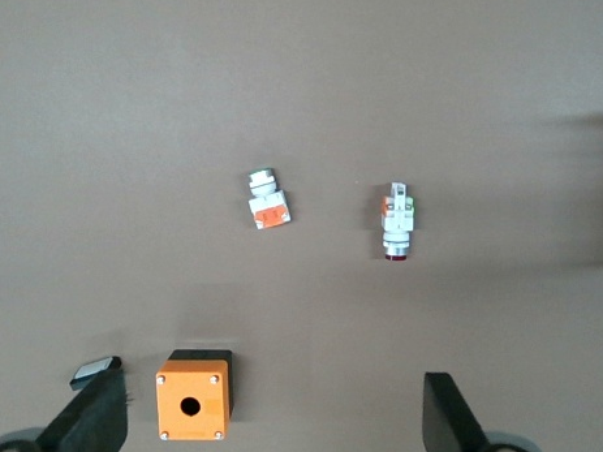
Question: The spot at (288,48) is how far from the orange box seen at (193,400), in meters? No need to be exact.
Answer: Around 0.40 meters.

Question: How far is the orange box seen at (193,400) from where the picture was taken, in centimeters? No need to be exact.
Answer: Somewhere near 56 centimeters.

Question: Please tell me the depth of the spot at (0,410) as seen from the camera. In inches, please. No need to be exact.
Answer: The camera is 24 inches from the spot at (0,410).

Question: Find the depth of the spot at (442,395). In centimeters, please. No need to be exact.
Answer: Maybe 13 centimeters.

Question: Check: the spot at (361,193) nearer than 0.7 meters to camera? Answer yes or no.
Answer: Yes.

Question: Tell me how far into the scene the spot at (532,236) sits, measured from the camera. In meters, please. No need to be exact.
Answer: Close to 0.57 meters.

